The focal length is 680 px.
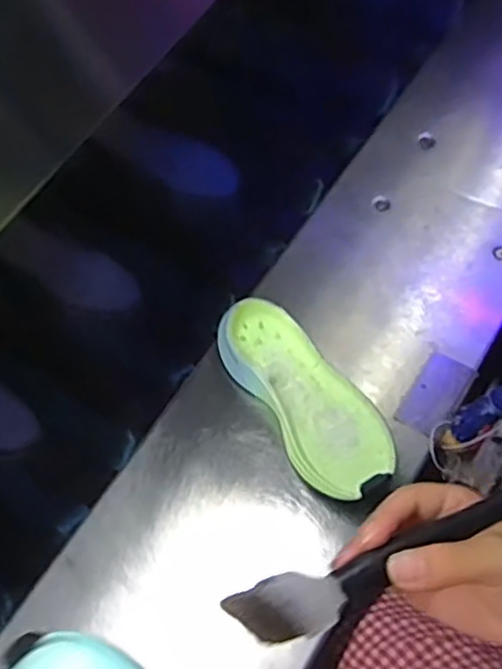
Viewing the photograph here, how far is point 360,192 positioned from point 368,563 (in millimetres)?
592

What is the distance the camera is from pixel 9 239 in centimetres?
78.2

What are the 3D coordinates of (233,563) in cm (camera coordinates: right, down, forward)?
(-1.6, 20.2, 58.0)

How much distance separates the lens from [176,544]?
0.59 metres

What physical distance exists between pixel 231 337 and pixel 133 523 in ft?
0.64

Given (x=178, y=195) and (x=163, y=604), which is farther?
(x=178, y=195)

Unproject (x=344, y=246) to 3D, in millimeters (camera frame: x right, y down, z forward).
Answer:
(102, -93, 767)

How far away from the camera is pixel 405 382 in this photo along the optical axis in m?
0.67

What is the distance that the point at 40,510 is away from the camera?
0.67 metres

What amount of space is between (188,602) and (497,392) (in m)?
0.32

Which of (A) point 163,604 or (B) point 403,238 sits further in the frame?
(B) point 403,238

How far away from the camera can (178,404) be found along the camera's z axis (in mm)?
667

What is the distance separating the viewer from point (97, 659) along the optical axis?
34.9cm

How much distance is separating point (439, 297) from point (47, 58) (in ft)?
1.52

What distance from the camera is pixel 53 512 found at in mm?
671

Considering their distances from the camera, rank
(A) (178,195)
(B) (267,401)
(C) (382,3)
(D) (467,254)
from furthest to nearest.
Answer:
(C) (382,3) > (A) (178,195) > (D) (467,254) > (B) (267,401)

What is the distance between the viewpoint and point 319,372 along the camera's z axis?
0.66 metres

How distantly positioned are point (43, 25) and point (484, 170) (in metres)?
0.49

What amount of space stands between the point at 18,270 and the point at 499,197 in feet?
1.79

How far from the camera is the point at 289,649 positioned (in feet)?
1.81

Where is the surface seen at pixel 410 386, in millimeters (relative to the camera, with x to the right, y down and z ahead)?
(155, 53, 662)

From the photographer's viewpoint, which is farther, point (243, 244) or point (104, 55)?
point (243, 244)

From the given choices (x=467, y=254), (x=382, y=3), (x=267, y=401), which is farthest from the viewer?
(x=382, y=3)
